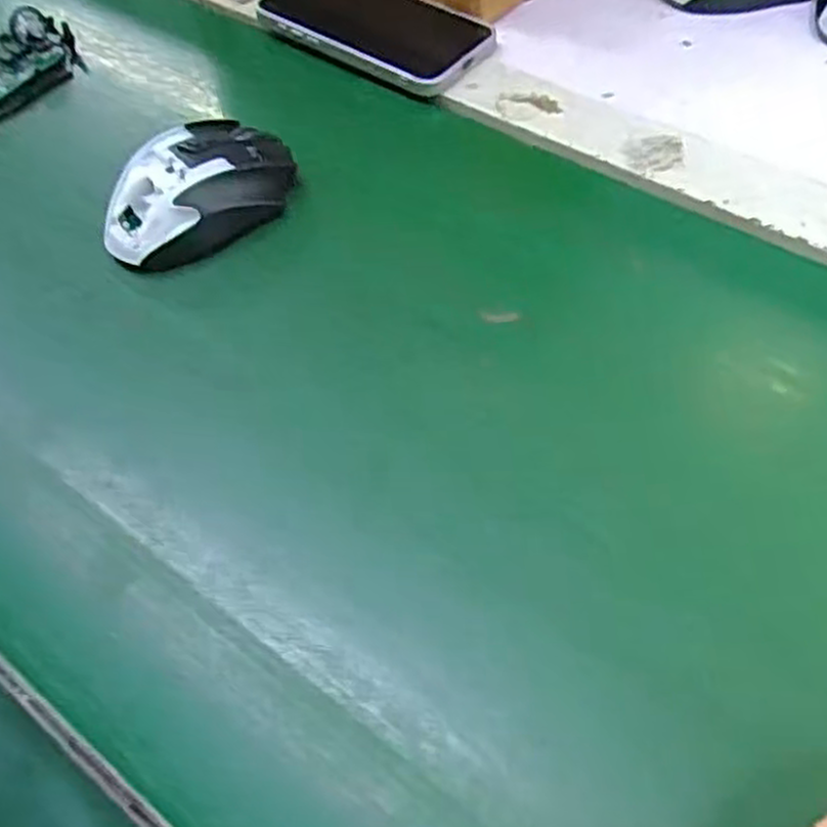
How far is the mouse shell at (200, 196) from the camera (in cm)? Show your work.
Edge pixels: (106, 251), (288, 146)
Real size ~ 11.9 cm
Size in the image = sqrt((288 - 106)**2 + (251 - 146)**2) = 210 px
Focal length ~ 810 px
Depth = focal length * real size / size in the image = 810 * 11.9 / 210 = 45.9 cm
